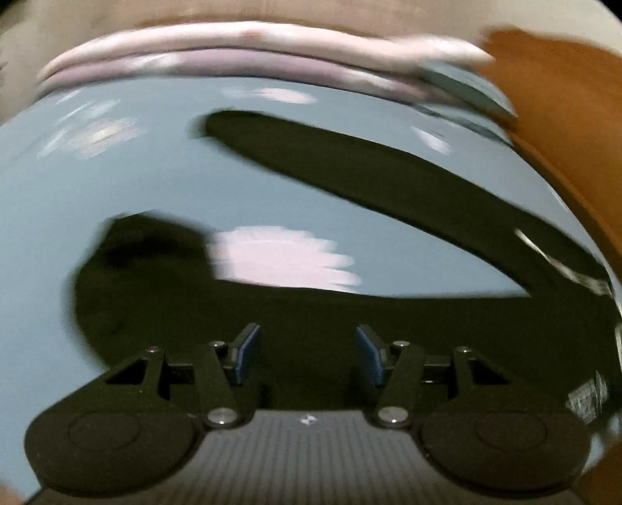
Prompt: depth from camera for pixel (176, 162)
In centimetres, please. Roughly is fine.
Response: The distance from the camera to pixel (176, 162) is 37 cm.

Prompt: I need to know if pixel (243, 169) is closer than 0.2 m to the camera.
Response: No.

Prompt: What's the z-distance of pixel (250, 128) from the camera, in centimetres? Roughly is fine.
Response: The z-distance from the camera to pixel (250, 128) is 45 cm.

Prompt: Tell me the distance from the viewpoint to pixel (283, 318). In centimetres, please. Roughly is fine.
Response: The z-distance from the camera to pixel (283, 318) is 24 cm.

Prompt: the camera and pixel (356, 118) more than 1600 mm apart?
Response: No.

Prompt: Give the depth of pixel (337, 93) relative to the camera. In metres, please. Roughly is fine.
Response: Seen from the camera, pixel (337, 93) lies at a depth of 0.78 m.

